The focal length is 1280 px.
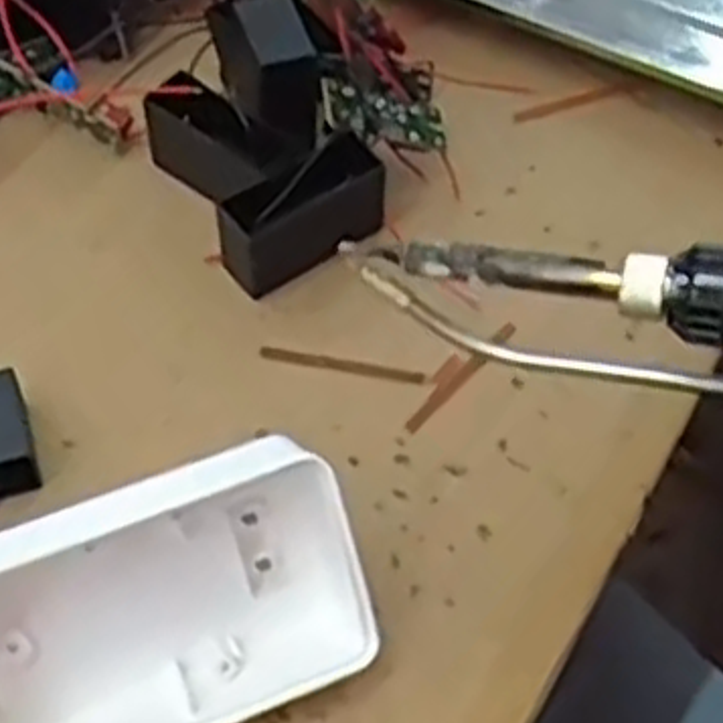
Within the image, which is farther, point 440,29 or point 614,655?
point 614,655

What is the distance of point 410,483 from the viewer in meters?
0.345

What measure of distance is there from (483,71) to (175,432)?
6.56 inches

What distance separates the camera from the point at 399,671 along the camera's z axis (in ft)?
1.027

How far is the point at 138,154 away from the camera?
40.9 cm

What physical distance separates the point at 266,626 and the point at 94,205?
15.5cm

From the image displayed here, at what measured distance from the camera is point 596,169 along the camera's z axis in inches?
16.21

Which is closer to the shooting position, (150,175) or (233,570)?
(233,570)

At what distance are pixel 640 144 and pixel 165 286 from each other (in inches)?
6.44

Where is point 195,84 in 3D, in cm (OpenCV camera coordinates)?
(-5.0, -8.4, 38.9)

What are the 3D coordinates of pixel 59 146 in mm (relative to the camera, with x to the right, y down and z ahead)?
(-96, -69, 411)

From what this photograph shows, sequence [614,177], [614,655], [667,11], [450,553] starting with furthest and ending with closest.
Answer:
[614,655], [667,11], [614,177], [450,553]

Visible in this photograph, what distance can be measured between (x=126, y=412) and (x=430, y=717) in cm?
11.9

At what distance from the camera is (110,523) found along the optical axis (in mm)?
287

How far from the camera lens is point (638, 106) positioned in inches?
16.71

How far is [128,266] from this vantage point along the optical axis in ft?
1.271

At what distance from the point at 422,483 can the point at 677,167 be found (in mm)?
148

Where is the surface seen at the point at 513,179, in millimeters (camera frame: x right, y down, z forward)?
(49, -59, 409)

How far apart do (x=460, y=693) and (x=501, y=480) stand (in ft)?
0.200

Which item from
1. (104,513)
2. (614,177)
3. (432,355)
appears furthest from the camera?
(614,177)

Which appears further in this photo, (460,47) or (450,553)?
(460,47)

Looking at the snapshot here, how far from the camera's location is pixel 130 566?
30.4 cm

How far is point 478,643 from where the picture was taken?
31.8 cm
